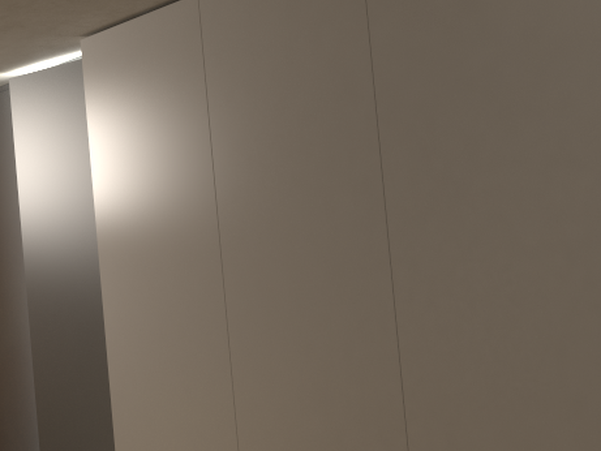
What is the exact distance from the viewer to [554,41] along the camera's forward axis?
2859 mm

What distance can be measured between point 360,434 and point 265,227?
740mm

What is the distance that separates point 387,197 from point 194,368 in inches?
45.1

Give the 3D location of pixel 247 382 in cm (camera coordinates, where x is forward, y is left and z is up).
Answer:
(386, 18, -52)

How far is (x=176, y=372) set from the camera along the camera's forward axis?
13.7ft

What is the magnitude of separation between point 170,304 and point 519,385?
1.57 meters

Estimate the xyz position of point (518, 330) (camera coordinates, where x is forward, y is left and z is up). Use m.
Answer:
(2.99, -0.56, -0.27)

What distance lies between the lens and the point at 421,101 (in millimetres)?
3200

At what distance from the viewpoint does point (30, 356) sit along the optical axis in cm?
547

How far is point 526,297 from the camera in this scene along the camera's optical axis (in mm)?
2968

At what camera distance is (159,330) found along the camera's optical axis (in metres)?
4.24

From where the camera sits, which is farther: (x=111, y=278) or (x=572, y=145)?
(x=111, y=278)

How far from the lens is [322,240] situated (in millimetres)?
3538

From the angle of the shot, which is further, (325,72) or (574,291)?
(325,72)

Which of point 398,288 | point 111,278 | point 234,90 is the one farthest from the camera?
point 111,278

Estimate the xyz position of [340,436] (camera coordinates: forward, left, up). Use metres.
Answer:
(3.52, -0.12, -0.64)

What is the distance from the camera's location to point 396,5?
128 inches

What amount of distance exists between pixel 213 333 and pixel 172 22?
1102mm

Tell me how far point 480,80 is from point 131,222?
1.75 meters

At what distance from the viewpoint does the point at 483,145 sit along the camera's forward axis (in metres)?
3.05

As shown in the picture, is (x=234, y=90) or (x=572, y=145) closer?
(x=572, y=145)

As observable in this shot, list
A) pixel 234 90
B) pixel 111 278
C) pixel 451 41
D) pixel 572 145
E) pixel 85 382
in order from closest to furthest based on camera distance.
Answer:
pixel 572 145 < pixel 451 41 < pixel 234 90 < pixel 111 278 < pixel 85 382

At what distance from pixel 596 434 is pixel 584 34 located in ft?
3.18
